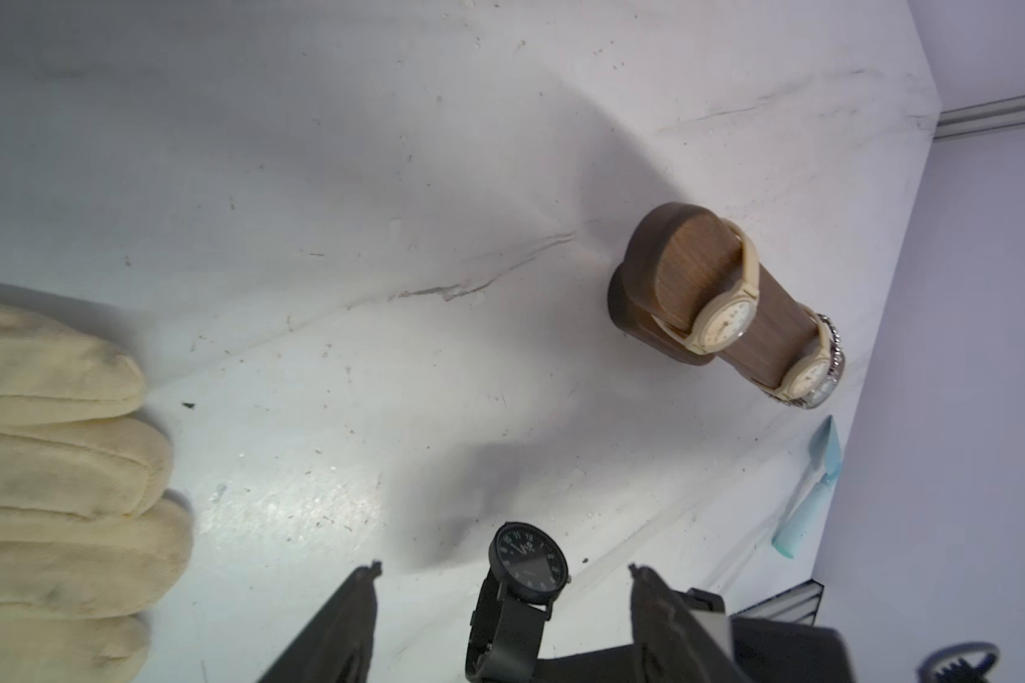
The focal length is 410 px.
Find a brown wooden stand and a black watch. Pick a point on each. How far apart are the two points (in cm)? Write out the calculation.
Brown wooden stand: at (682, 259), depth ≈ 18.4 cm
Black watch: at (528, 577), depth ≈ 19.2 cm
Gap in the image plane ≈ 15.4 cm
Depth gap = 19.2 − 18.4 = 0.8 cm
Total distance = √(gap in the image plane² + depth gap²) = √(15.4² + 0.8²) = 15.4 cm
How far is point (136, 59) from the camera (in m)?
0.14
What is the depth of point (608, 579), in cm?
34.1
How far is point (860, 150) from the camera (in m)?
0.47
